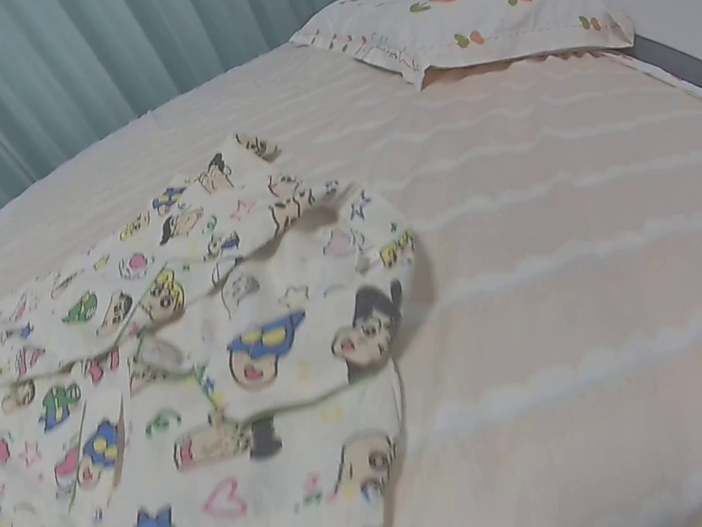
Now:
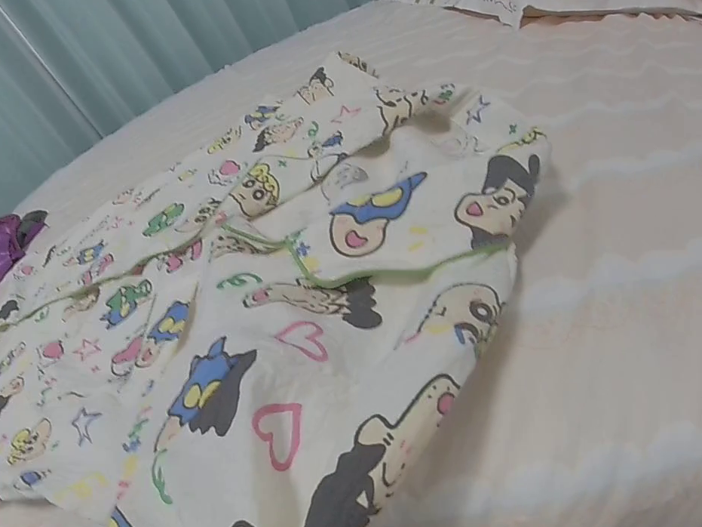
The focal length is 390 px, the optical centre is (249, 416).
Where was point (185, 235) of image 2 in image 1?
[104, 342]
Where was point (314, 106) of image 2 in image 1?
[213, 197]
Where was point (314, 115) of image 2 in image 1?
[214, 207]
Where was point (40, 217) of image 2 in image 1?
out of view
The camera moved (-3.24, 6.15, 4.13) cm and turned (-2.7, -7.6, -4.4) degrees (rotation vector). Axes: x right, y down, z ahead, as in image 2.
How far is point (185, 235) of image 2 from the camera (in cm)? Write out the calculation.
Match in image 1: (104, 342)
Lens distortion: too large to triangulate
Depth by eye ≈ 29.1 cm
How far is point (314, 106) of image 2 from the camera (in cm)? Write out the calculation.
Match in image 1: (213, 197)
Lens distortion: too large to triangulate
Depth by eye ≈ 30.9 cm
